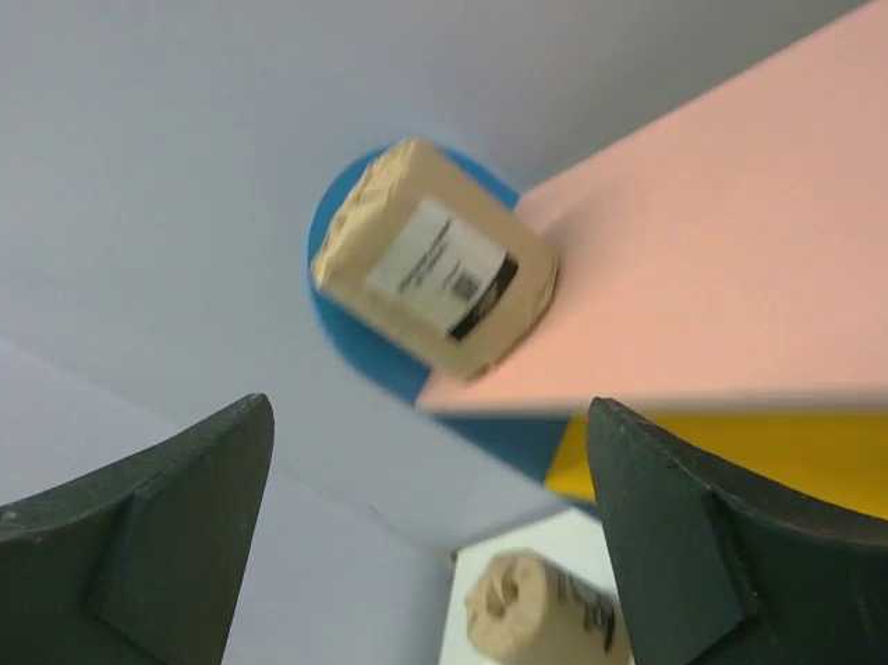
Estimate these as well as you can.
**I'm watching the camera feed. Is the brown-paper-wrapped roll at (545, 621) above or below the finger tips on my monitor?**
Below.

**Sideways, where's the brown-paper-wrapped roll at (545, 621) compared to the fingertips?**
Right 9.2 centimetres.

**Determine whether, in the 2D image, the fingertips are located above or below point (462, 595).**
Above.

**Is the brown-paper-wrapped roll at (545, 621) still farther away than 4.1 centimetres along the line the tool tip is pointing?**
Yep.

